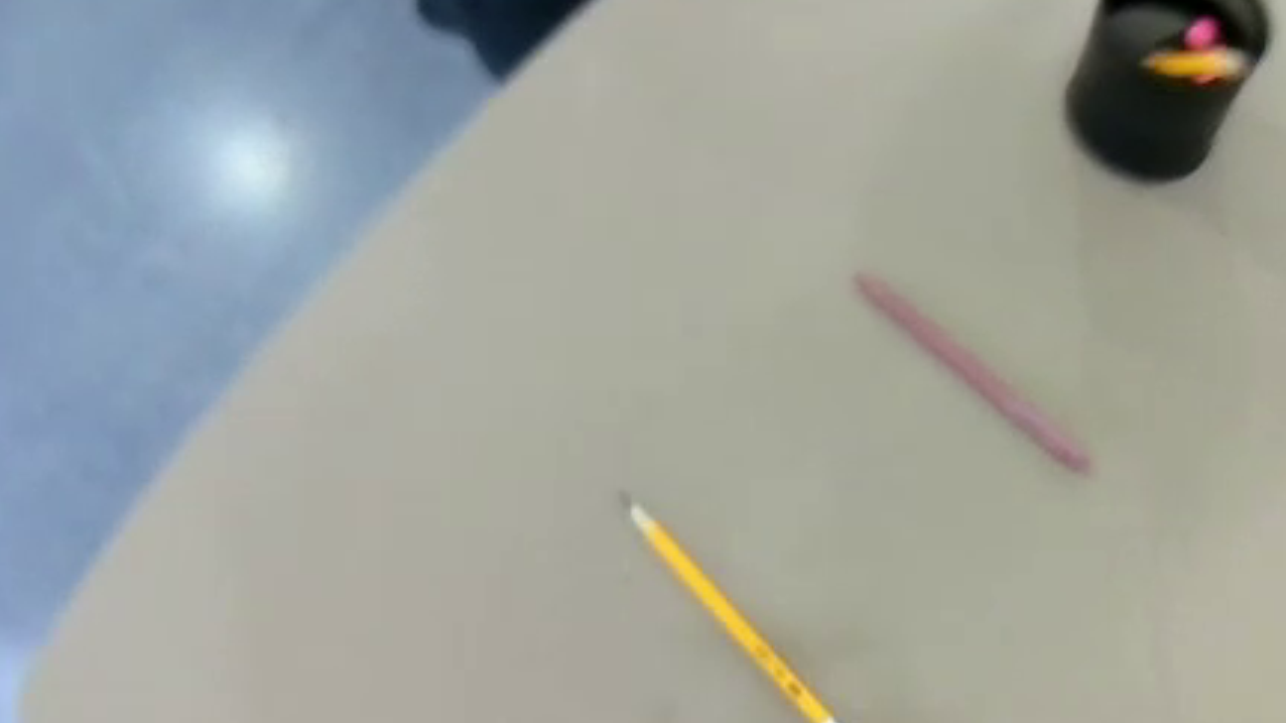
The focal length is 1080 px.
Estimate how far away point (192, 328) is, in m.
1.609
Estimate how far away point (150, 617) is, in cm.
51.2
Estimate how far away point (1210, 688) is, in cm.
46.7
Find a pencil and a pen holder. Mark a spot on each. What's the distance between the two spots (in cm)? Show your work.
Pencil: at (882, 299), depth ≈ 51.1 cm
Pen holder: at (1147, 123), depth ≈ 46.6 cm
Difference across the image ≈ 14.7 cm
Depth difference = 51.1 - 46.6 = 4.5 cm
Straight-line distance = √(difference across the image² + depth difference²) = √(14.7² + 4.5²) = 15.4 cm
